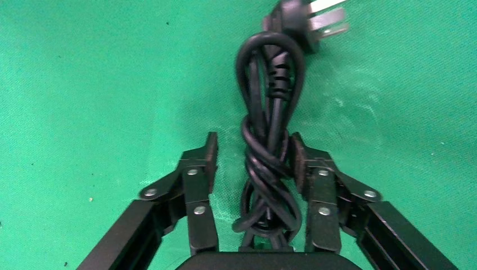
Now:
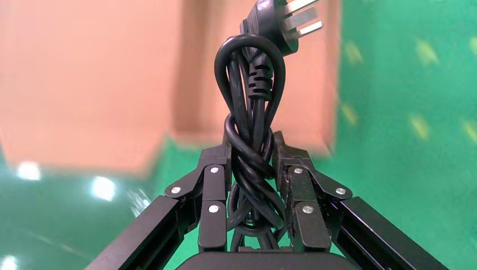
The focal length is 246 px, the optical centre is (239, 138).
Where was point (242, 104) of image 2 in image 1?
moved
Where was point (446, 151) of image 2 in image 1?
out of view
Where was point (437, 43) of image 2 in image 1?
out of view
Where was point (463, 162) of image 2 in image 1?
out of view
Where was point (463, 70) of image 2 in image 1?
out of view
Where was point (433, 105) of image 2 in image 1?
out of view
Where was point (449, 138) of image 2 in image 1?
out of view
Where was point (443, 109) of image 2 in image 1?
out of view
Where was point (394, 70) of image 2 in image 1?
out of view
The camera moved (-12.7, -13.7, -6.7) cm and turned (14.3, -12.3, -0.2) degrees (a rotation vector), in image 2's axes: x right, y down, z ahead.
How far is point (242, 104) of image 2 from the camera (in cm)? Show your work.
Match in image 1: it moved, so can't triangulate
Depth ≈ 13.7 cm
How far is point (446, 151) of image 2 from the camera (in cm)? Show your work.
Match in image 1: out of view, so can't triangulate
Depth ≈ 22.1 cm
